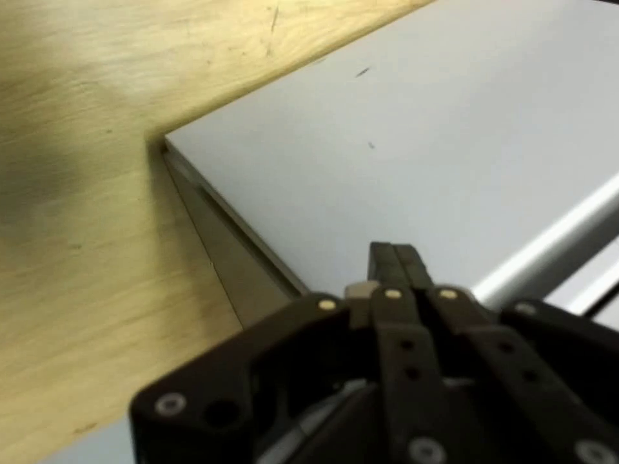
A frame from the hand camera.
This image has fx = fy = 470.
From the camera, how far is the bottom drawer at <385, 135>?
13.3in
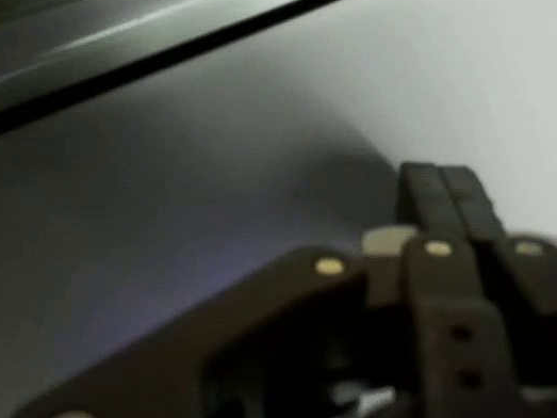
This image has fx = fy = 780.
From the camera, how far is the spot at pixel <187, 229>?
7.2in
